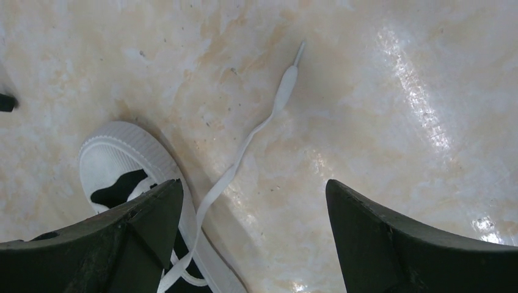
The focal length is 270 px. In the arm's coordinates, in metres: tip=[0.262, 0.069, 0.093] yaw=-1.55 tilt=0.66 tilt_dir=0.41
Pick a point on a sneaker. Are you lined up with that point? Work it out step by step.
Sneaker: at (126, 163)
Going straight down, the gripper lands at: (280, 148)
Offset right in the picture ~ -0.119 m
Offset up in the picture ~ -0.012 m
Picture right, in the arm's axes = (cos(yaw), sin(yaw)) = (cos(-1.55), sin(-1.55)) = (0.021, -1.000)
Picture up, in the arm's axes = (-sin(yaw), cos(yaw)) = (1.000, 0.021)
Move = offset right * picture right + offset up * picture up = -0.119 * (0.021, -1.000) + (-0.012) * (1.000, 0.021) = (-0.014, 0.119) m
New position = tip + move = (0.262, 0.069) + (-0.014, 0.119) = (0.248, 0.188) m
Length of the move = sqrt((-0.014)**2 + 0.119**2) = 0.120 m
Lined up (within 0.02 m)? 0.120 >= 0.02, so no
